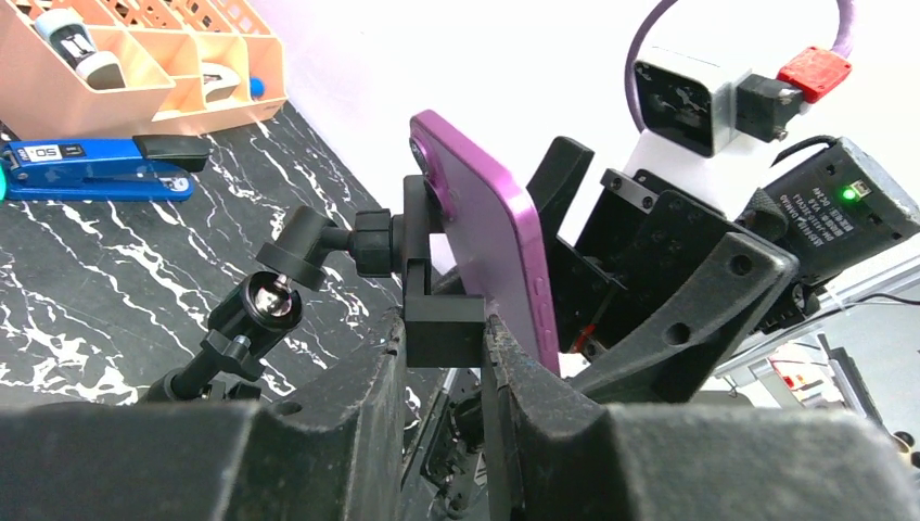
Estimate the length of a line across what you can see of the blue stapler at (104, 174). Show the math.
Physical span ~ 5.2 cm
Edges: (104, 199), (105, 138)
Span in pixels = sqrt((105 - 104)**2 + (199 - 138)**2) = 61 px
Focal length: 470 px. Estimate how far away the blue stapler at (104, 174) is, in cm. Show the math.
Depth = focal length * physical span / span in pixels = 470 * 5.2 / 61 = 40.1 cm
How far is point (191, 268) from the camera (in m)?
0.426
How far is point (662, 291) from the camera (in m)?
0.206
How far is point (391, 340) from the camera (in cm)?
11.4
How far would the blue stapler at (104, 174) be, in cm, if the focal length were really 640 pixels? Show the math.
Depth = focal length * physical span / span in pixels = 640 * 5.2 / 61 = 54.6 cm
